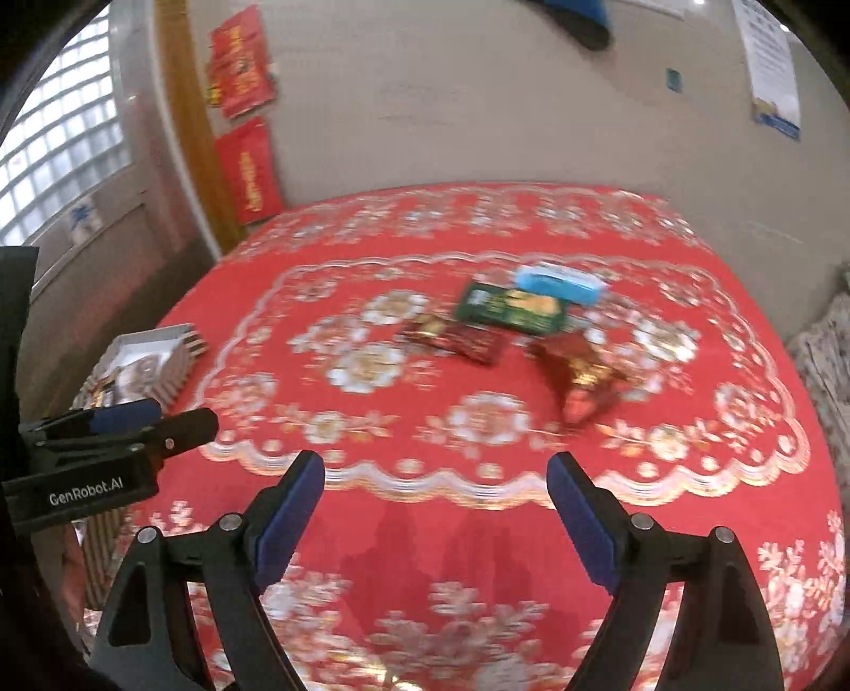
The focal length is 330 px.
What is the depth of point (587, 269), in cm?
31.4
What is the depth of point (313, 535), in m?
0.166
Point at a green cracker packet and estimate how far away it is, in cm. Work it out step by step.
Pixel: (485, 303)
Endpoints: (460, 300), (564, 318)
Size in pixels = √((564 − 460)² + (318 − 300)²) = 106 px
True size ≈ 9.1 cm
Distance = focal length × true size / size in pixels = 330 × 9.1 / 106 = 28.3 cm
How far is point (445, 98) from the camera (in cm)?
45.7
